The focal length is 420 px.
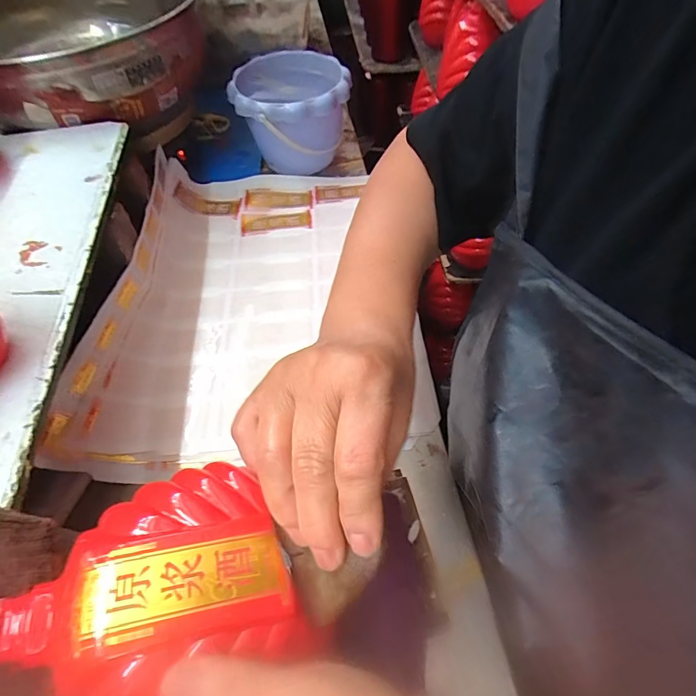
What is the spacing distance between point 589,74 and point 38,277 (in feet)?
1.284

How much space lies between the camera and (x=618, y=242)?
0.644 ft

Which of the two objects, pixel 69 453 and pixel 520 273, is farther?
pixel 69 453

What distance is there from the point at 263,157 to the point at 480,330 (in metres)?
0.487

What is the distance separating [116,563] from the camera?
0.620ft

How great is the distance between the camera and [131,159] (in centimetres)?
45.3

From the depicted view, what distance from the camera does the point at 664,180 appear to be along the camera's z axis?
0.182 m

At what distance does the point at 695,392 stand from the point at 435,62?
0.867 meters

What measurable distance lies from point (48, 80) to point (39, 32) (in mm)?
286

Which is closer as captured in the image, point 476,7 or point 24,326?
point 24,326

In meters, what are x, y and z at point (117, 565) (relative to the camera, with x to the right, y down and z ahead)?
(-0.104, 0.098, 0.188)

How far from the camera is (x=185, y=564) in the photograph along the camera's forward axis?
0.192 meters

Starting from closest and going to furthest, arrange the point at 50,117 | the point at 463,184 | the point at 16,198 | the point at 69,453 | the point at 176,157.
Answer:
the point at 463,184, the point at 69,453, the point at 16,198, the point at 50,117, the point at 176,157

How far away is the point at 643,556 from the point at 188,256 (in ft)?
1.667

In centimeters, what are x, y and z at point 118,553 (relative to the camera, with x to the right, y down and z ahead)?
(-10.6, 9.5, 19.3)

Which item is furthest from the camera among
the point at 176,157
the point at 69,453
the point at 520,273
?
the point at 176,157

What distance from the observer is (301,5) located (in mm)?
745

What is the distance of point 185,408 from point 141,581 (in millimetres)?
235

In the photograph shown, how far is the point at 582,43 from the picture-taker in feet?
0.662

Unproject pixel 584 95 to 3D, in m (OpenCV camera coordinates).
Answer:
(0.114, -0.122, 0.202)

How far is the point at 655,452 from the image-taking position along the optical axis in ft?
0.588

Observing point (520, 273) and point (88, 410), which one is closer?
point (520, 273)

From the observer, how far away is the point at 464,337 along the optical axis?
0.295 metres
